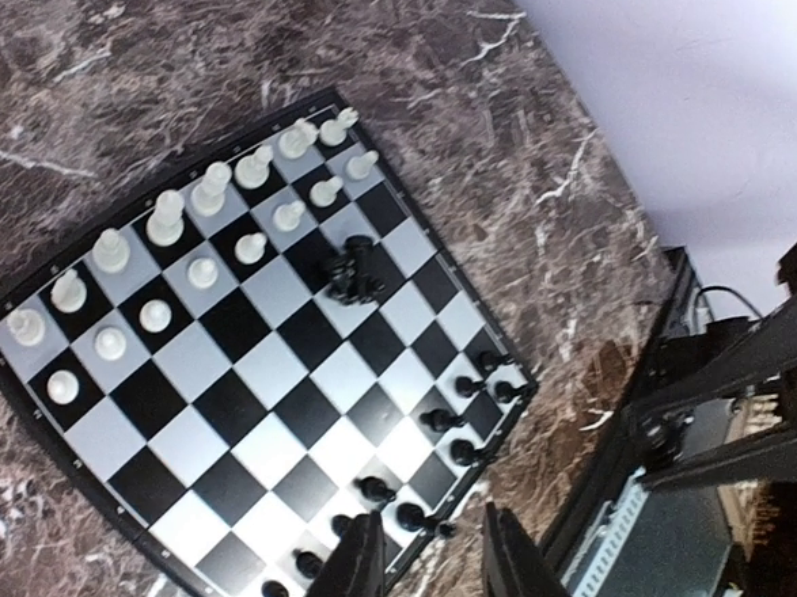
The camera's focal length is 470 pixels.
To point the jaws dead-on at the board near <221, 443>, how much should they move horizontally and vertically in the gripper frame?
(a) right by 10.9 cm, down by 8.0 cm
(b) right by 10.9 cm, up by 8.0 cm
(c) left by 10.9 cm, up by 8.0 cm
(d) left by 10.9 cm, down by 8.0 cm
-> (d) left by 10.9 cm, down by 8.0 cm
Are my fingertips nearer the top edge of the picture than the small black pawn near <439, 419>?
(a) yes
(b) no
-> (b) no
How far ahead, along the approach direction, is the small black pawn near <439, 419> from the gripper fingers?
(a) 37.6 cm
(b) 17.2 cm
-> (b) 17.2 cm
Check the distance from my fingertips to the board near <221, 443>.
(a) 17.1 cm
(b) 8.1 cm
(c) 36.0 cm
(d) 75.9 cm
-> (a) 17.1 cm
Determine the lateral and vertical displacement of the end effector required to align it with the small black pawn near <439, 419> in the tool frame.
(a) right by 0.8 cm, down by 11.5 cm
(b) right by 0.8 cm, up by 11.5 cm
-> (a) right by 0.8 cm, down by 11.5 cm
